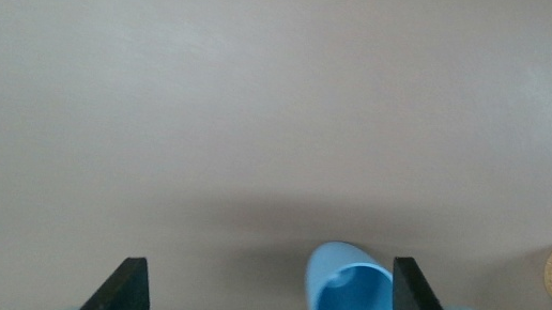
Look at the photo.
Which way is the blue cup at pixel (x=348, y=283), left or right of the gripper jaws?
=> Right.
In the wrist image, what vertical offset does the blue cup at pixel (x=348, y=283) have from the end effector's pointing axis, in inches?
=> 5.5 inches down.
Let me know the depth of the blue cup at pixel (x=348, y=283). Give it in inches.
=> Approx. 16.7 inches.
